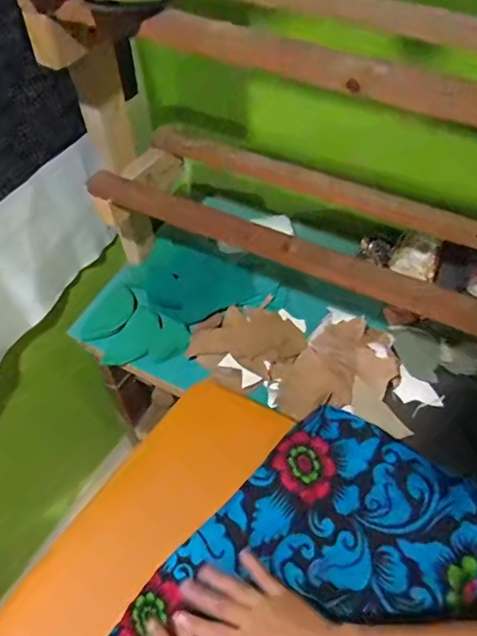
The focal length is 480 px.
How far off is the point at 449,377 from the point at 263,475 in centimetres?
38.6

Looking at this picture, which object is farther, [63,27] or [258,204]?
[258,204]

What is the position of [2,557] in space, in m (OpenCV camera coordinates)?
(-0.541, 0.550, 1.099)

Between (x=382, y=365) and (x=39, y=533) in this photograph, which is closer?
(x=382, y=365)

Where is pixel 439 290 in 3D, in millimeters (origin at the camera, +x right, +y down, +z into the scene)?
(236, -33, 561)

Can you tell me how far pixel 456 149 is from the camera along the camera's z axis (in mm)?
779

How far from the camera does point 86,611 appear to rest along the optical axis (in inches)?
26.91

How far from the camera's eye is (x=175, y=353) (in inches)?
31.36

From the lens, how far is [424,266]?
830 millimetres

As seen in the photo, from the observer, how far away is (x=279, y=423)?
0.76 meters

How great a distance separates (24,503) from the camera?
3.745 feet

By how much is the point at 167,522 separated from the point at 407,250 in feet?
2.00

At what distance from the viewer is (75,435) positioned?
1.21 metres

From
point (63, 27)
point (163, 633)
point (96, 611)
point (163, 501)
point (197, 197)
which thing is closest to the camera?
point (163, 633)

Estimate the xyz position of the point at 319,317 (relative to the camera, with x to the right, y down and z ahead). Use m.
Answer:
(0.153, -0.002, 0.897)

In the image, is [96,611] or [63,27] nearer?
[63,27]

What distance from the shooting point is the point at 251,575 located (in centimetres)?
49.7

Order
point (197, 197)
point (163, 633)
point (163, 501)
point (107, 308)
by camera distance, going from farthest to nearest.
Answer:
point (197, 197) > point (107, 308) > point (163, 501) > point (163, 633)

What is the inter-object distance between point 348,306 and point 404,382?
0.575 ft

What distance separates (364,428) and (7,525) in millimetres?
935

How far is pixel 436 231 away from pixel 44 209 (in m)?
0.62

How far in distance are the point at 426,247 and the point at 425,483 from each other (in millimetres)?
429

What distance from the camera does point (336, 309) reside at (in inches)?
34.02
